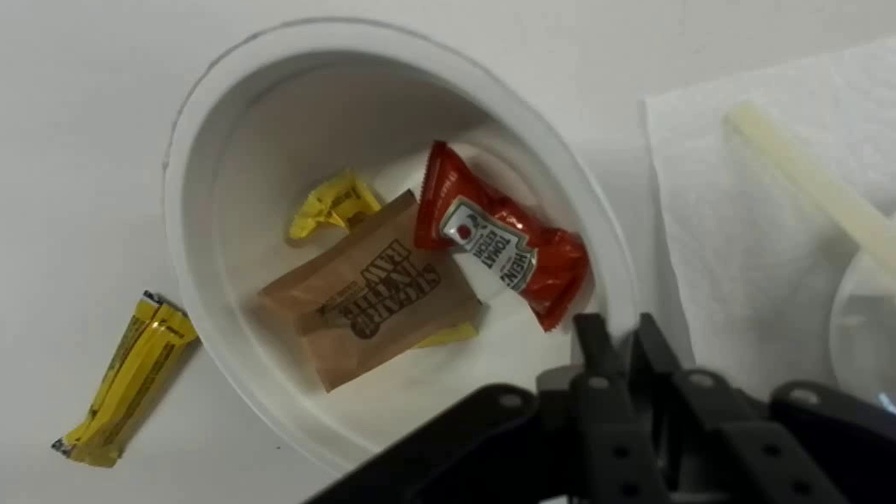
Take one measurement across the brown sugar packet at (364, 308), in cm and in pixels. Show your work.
Actual size ≈ 6.6 cm
Edge pixels: (300, 352), (446, 253)
Size in pixels = √((446 - 300)² + (352 - 253)²) = 176 px
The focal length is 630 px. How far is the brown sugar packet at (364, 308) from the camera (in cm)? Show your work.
Depth = focal length · actual size / size in pixels = 630 · 6.6 / 176 = 23.6 cm
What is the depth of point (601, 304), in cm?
17.0
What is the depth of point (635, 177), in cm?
24.3
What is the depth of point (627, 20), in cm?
22.4
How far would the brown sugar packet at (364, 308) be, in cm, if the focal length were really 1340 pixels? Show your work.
Depth = focal length · actual size / size in pixels = 1340 · 6.6 / 176 = 50.2 cm
